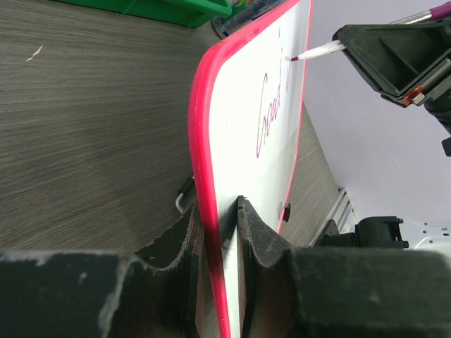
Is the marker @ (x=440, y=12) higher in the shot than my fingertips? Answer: Yes
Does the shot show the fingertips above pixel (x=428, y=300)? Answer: Yes
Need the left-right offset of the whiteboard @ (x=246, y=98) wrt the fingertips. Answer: Right 14 millimetres
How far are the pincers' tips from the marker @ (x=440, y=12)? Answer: 282 millimetres
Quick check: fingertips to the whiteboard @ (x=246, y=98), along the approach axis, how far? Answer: 35 millimetres
